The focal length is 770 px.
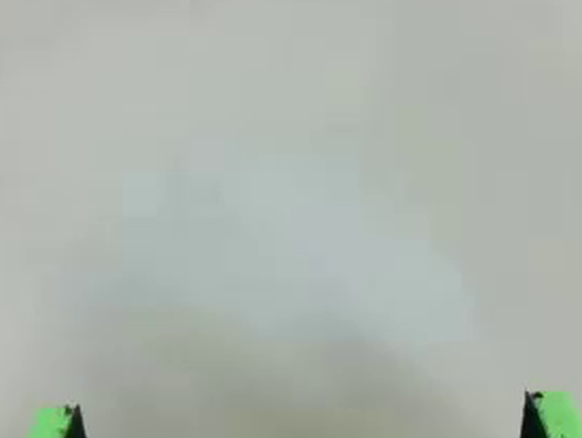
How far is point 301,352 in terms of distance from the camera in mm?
250

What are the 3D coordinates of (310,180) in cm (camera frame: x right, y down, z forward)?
(0.6, -1.3, 25.6)

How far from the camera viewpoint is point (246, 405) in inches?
9.66

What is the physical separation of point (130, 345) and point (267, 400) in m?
0.05

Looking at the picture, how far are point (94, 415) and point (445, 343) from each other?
119 mm

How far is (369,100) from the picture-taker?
0.26 meters

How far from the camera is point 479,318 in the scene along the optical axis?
0.26 meters

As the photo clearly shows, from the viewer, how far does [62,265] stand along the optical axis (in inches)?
9.47

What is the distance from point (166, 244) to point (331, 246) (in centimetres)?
5.4

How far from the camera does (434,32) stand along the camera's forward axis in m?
0.27

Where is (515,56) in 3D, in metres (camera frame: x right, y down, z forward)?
(0.083, -0.060, 0.273)

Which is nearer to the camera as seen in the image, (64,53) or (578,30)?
(64,53)

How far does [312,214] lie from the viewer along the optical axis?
255mm

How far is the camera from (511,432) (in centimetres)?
25.9

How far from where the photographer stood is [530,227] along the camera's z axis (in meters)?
0.27

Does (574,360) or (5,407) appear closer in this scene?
(5,407)

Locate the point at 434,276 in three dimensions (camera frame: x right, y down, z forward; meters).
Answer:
(0.049, 0.019, 0.260)

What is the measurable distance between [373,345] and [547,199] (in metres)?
0.08

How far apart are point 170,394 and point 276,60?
0.382 feet

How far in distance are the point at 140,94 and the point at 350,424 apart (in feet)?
0.42
